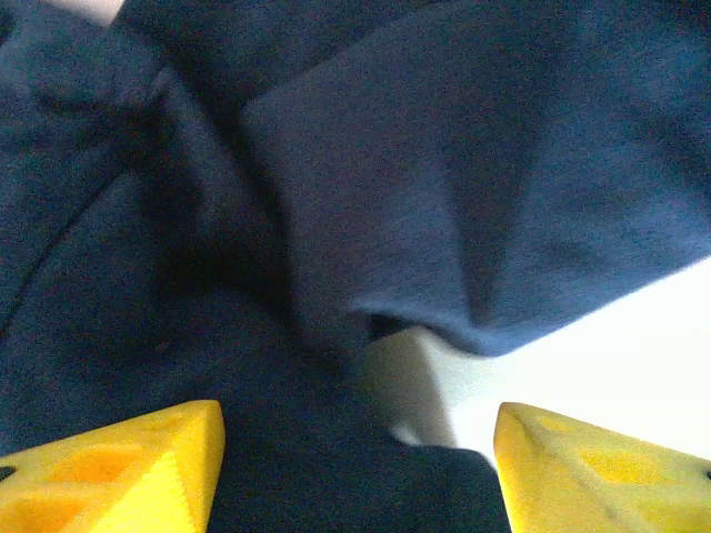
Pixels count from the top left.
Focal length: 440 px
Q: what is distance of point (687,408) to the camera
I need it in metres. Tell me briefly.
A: Roughly 0.126 m.
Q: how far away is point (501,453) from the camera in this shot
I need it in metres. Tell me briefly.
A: Estimated at 0.090 m.
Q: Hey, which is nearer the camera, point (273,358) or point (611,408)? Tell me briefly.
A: Point (273,358) is nearer.
